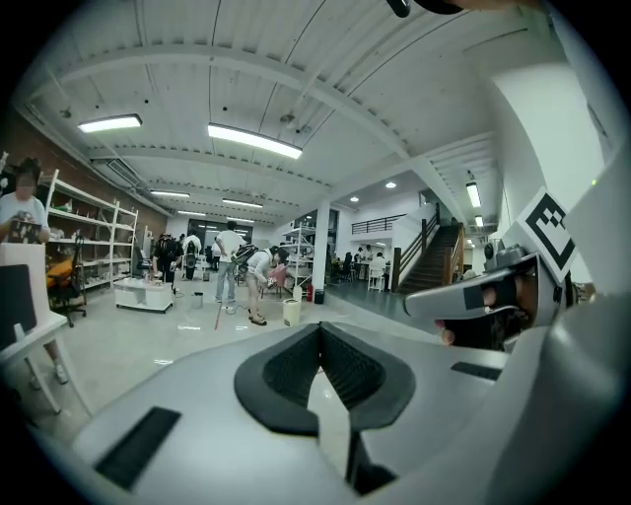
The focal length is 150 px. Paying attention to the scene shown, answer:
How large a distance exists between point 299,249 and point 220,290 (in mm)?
2085

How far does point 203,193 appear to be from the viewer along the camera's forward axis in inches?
142.88

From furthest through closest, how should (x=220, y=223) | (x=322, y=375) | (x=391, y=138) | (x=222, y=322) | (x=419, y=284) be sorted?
(x=220, y=223) → (x=419, y=284) → (x=222, y=322) → (x=391, y=138) → (x=322, y=375)

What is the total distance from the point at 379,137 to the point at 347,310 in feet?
9.667

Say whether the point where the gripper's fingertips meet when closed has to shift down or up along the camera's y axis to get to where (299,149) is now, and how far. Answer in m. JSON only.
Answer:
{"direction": "up", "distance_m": 1.339}

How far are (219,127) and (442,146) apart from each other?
272.7 cm

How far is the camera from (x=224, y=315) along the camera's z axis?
2249mm

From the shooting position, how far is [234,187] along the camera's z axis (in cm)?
375.6

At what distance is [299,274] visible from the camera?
3881mm

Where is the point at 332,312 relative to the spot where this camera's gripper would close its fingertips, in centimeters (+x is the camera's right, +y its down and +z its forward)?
(31.0, 126.2, 291.0)

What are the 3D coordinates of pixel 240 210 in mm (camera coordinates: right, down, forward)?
(-2599, -1335, 4571)

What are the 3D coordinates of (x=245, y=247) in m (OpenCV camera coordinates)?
(-1.104, -0.051, 2.128)

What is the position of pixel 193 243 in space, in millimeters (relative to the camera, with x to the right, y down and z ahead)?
(-3803, -223, 3797)

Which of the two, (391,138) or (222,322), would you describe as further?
(222,322)

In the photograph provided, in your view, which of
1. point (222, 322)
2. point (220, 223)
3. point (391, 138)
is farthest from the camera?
point (220, 223)

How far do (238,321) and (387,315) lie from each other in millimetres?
2476

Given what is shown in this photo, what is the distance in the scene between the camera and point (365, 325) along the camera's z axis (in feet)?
7.836

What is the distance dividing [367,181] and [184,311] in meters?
4.121

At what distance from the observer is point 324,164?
103.38 inches

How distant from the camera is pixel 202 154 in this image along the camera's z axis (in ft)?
6.888

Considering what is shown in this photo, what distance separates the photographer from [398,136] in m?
1.635

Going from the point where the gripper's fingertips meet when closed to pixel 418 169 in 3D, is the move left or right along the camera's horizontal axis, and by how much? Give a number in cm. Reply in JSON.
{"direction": "right", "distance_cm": 162.1}

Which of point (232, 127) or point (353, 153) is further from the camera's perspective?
point (353, 153)

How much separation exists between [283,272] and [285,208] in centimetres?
228.4

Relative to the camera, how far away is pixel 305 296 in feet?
12.780

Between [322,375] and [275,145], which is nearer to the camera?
[322,375]

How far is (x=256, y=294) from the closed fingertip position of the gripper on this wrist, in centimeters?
240.0
